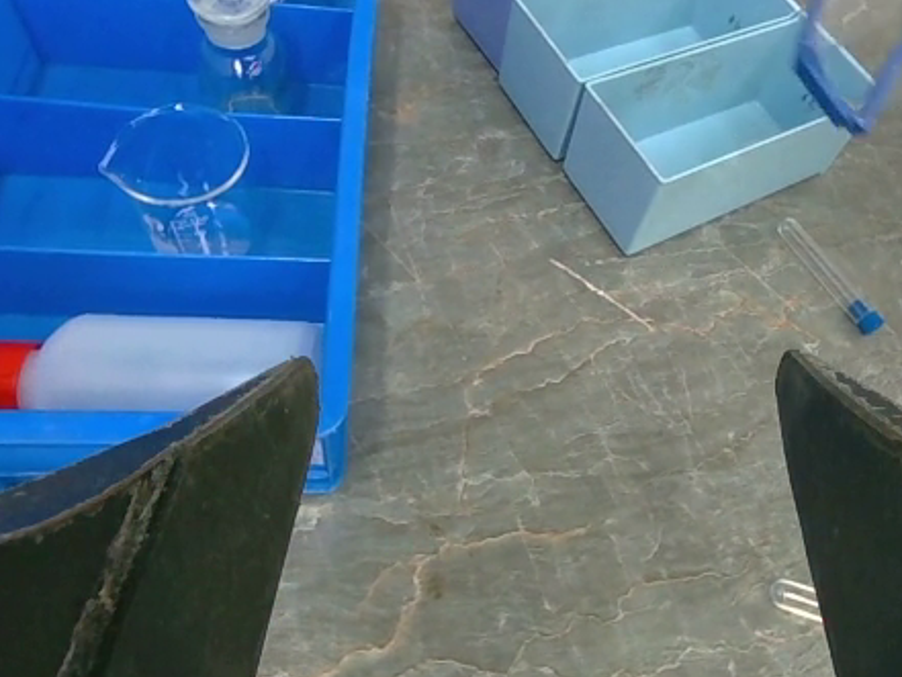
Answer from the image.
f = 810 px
Would pushing the white squeeze bottle at pixel (105, 360) toward the gripper mean moving it leftward in the camera's view?
no
Of the left or right border of the picture, which does the white squeeze bottle at pixel (105, 360) sit nearer to?
left
